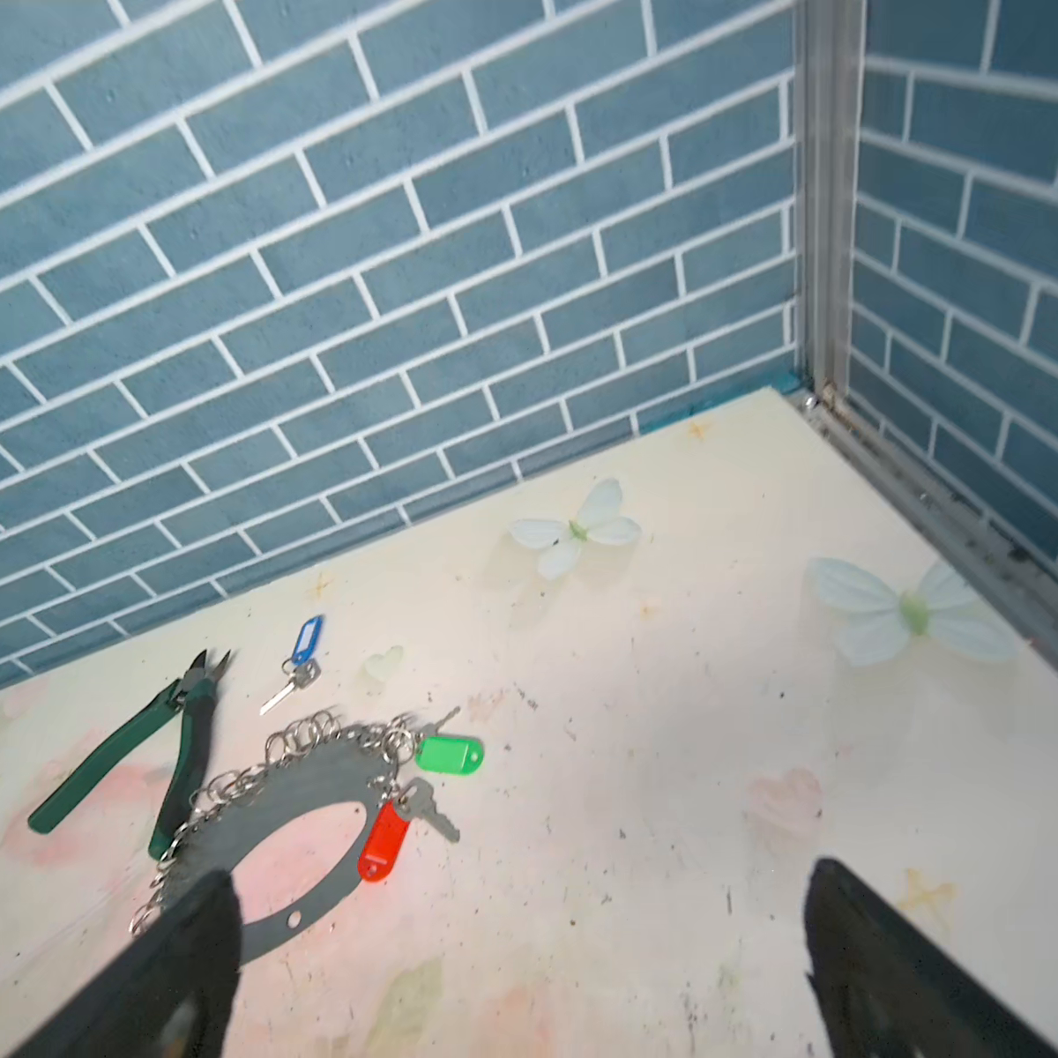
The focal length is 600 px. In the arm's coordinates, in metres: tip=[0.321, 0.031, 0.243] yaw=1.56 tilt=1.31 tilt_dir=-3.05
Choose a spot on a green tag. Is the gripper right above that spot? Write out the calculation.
Green tag: at (449, 755)
Where the gripper would land: below the picture
Error right in the picture ≈ -0.125 m
Error up in the picture ≈ 0.172 m
Picture right, in the arm's axes = (cos(yaw), sin(yaw)) = (cos(1.56), sin(1.56)) = (0.011, 1.000)
Picture up, in the arm's axes = (-sin(yaw), cos(yaw)) = (-1.000, 0.011)
Move = error right × picture right + error up × picture up = -0.125 × (0.011, 1.000) + 0.172 × (-1.000, 0.011) = (-0.173, -0.123) m
New position = tip + move = (0.321, 0.031) + (-0.173, -0.123) = (0.148, -0.092) m
Length of the move = √((-0.173)² + (-0.123)²) = 0.212 m
Lined up (within 0.02 m)? 0.212 ≥ 0.02, so no
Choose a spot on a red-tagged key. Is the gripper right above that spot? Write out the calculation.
Red-tagged key: at (390, 828)
Where the gripper would land: below the picture
Error right in the picture ≈ -0.162 m
Error up in the picture ≈ 0.131 m
Picture right, in the arm's axes = (cos(yaw), sin(yaw)) = (cos(1.56), sin(1.56)) = (0.011, 1.000)
Picture up, in the arm's axes = (-sin(yaw), cos(yaw)) = (-1.000, 0.011)
Move = error right × picture right + error up × picture up = -0.162 × (0.011, 1.000) + 0.131 × (-1.000, 0.011) = (-0.133, -0.161) m
New position = tip + move = (0.321, 0.031) + (-0.133, -0.161) = (0.188, -0.130) m
Length of the move = √((-0.133)² + (-0.161)²) = 0.209 m
Lined up (within 0.02 m)? 0.209 ≥ 0.02, so no
